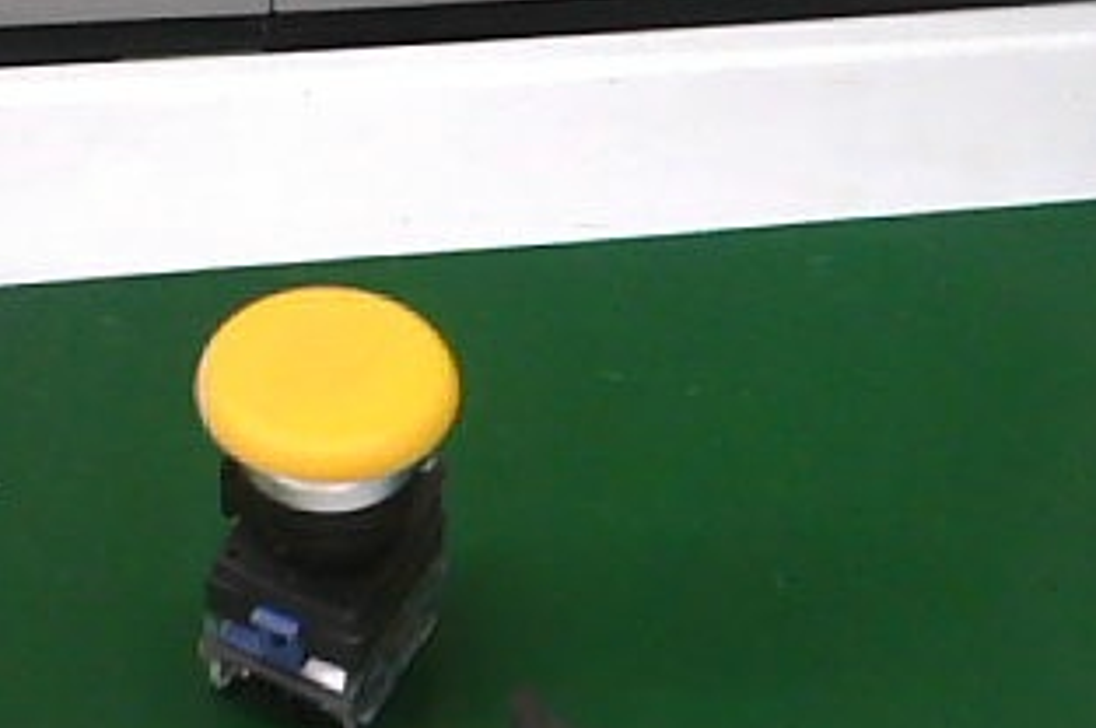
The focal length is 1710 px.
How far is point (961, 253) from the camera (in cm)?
39.0
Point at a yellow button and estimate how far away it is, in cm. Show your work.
Position in the image: (323, 386)
Opposite edges: (197, 385), (456, 385)
Apparent size = 456 - 197 = 259 px
Real size ≈ 3.7 cm
Depth = focal length * real size / apparent size = 1710 * 3.7 / 259 = 24.4 cm
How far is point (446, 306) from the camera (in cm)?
36.8
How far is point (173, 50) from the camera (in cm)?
53.4
